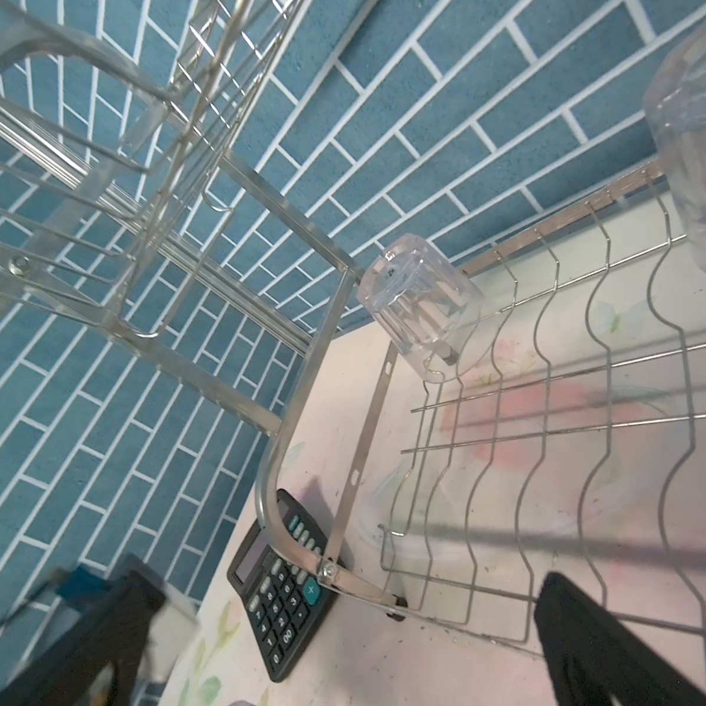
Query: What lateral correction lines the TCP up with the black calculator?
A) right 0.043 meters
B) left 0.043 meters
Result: B) left 0.043 meters
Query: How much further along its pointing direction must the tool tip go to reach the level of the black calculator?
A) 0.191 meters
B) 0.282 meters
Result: A) 0.191 meters
